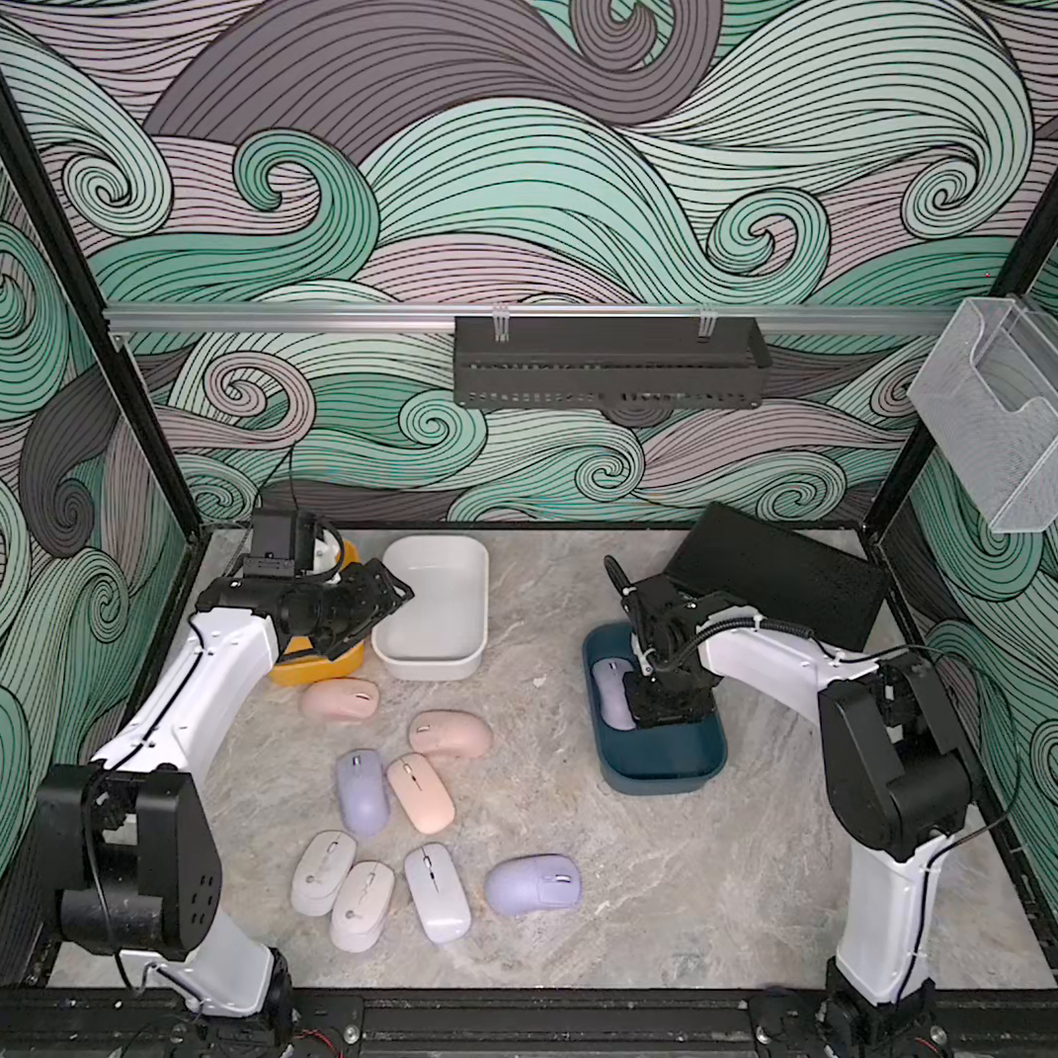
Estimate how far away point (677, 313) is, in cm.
96.1
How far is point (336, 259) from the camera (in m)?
0.933
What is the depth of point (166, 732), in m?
0.487
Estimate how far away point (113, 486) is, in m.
1.041
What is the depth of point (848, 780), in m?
0.539
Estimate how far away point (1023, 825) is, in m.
0.933
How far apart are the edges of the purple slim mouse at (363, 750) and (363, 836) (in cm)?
10.6
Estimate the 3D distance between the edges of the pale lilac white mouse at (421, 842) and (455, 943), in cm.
11.6
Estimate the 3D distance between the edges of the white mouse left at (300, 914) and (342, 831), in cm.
9.9
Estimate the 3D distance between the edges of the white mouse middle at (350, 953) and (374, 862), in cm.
9.8
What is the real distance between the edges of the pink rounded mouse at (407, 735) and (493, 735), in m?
0.116
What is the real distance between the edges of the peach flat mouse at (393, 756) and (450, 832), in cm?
12.0
